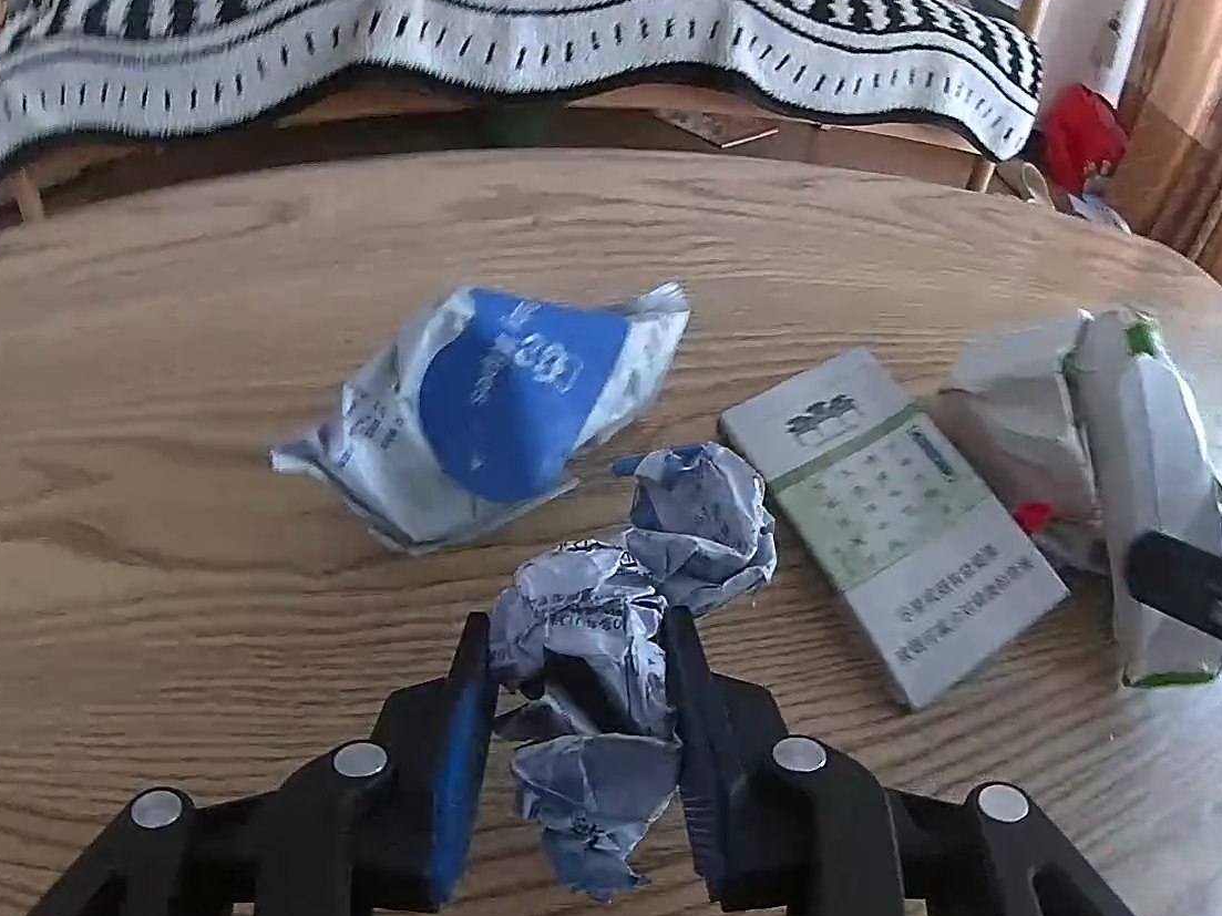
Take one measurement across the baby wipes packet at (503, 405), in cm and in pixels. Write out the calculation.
Real size: about 4.9 cm
Edges: (415, 313), (565, 469)
Size in pixels = sqrt((565 - 415)^2 + (469 - 313)^2) = 216 px
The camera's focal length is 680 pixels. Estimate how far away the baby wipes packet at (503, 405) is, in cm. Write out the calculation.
Depth = focal length * real size / size in pixels = 680 * 4.9 / 216 = 15.4 cm
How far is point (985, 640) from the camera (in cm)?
14.3
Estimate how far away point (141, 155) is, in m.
0.740
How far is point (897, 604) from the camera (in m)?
0.155
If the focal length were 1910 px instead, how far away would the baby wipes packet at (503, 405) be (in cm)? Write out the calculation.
Depth = focal length * real size / size in pixels = 1910 * 4.9 / 216 = 43.3 cm
